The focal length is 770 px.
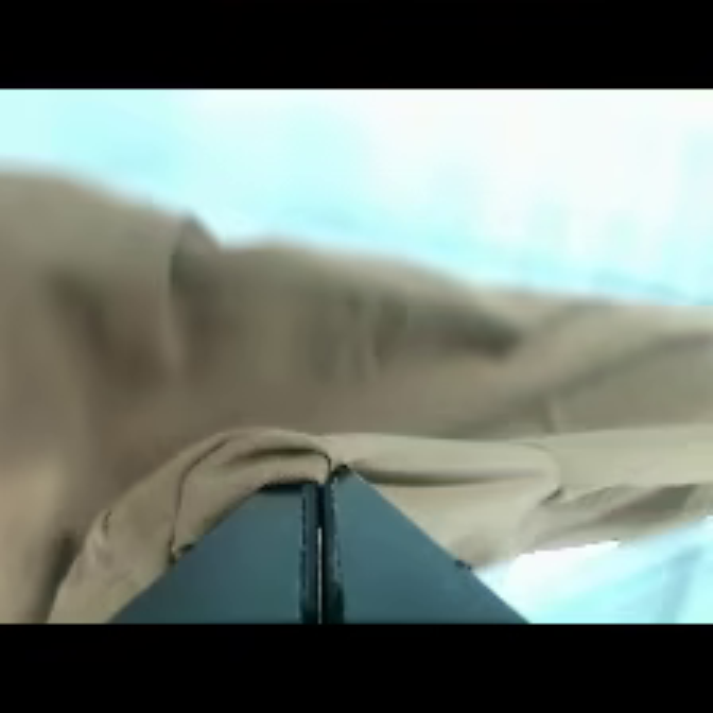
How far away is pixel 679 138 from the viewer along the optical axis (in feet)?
1.516

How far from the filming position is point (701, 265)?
0.519m

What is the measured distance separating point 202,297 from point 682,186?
1.166 feet

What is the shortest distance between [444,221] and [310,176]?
7.8 cm

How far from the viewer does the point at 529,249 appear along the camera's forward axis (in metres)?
0.377

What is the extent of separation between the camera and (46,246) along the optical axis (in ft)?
0.704

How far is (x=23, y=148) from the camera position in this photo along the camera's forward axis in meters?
0.204

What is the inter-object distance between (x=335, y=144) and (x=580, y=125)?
0.170 meters

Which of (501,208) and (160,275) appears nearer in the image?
(160,275)

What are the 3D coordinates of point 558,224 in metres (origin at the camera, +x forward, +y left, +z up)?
(0.390, -0.115, 0.074)

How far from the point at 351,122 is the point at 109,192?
3.97 inches

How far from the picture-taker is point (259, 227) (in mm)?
263

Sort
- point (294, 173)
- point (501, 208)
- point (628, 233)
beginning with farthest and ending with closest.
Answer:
1. point (628, 233)
2. point (501, 208)
3. point (294, 173)

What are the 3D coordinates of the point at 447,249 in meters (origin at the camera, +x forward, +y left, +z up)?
(0.333, -0.050, 0.052)

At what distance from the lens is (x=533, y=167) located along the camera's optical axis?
0.365m

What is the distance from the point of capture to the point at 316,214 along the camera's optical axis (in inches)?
10.98

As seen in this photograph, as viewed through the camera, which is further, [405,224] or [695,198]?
[695,198]

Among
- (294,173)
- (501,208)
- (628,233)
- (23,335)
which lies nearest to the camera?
(23,335)

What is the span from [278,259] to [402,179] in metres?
0.069

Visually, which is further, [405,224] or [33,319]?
[405,224]

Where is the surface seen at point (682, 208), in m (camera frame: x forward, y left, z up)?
(0.483, -0.222, 0.102)

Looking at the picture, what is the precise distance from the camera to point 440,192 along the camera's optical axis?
323mm

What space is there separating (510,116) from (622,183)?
11.4cm
